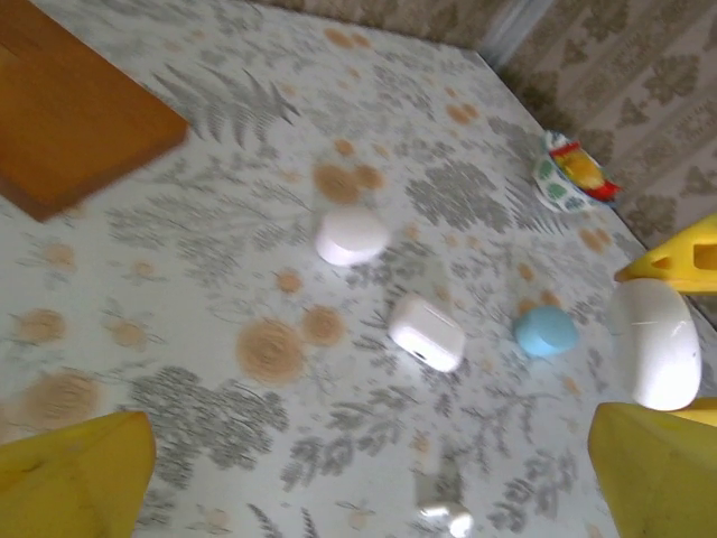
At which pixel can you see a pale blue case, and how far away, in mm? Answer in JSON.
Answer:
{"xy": [546, 332], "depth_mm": 363}

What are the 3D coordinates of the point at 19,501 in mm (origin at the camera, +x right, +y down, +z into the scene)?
(-48, 32, 60)

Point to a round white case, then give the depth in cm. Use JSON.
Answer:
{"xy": [353, 235], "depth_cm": 31.7}

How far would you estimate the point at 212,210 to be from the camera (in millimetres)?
302

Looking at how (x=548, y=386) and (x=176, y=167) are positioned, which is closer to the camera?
(x=176, y=167)

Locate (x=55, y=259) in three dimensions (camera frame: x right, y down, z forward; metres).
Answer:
(-0.166, -0.006, 0.233)

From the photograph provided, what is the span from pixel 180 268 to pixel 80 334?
0.066m

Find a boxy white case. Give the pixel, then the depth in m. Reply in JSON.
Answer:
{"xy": [426, 332], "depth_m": 0.303}

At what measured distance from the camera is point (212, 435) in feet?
0.728

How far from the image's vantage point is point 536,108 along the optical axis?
0.773 metres

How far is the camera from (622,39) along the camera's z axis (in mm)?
654

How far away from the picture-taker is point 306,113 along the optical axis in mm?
420

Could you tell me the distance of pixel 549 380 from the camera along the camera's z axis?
369 millimetres

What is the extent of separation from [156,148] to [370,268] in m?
0.174

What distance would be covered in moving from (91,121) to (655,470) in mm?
325

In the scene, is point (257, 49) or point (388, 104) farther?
point (388, 104)

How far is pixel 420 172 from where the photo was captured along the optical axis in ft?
1.501

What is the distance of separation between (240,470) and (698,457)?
20.3 centimetres

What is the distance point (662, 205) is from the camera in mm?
655

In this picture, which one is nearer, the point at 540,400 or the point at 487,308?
the point at 540,400
